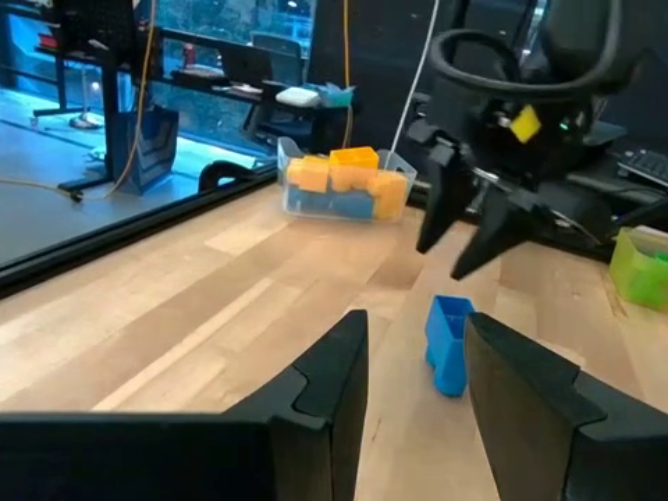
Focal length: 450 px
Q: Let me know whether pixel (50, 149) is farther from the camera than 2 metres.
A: yes
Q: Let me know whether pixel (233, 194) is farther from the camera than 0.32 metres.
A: yes
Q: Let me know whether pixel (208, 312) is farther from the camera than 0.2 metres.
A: yes
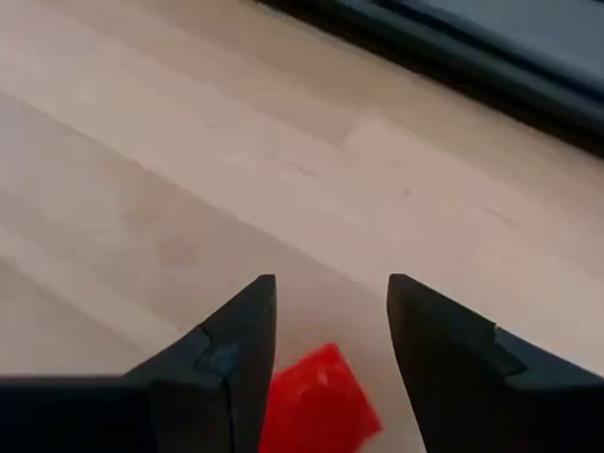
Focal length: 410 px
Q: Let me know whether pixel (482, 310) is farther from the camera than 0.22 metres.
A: no
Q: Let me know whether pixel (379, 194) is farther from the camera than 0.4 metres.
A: no
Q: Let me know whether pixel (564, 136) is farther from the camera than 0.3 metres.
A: no
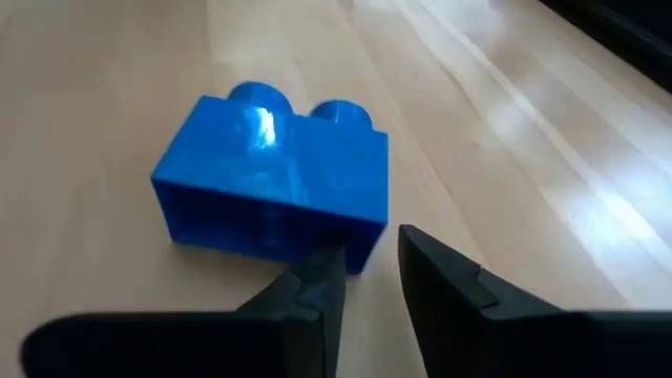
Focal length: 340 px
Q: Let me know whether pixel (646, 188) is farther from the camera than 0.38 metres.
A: no
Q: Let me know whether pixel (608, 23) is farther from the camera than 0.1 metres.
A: yes
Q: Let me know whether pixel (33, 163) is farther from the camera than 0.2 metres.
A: no
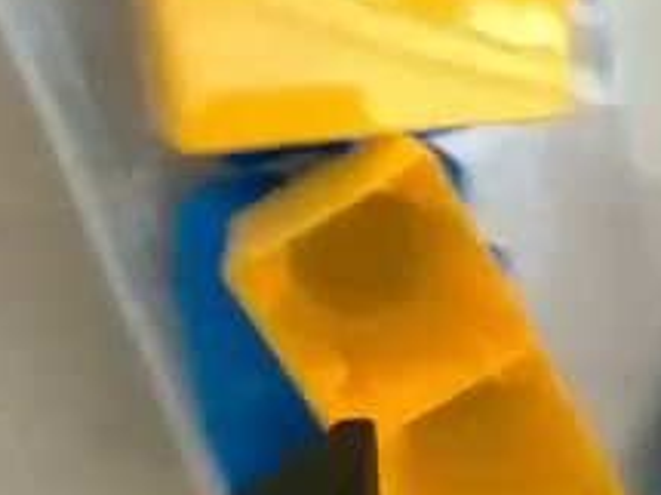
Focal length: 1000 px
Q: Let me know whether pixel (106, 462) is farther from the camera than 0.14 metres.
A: yes
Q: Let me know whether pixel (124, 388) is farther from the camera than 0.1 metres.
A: yes
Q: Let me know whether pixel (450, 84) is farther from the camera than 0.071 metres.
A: yes
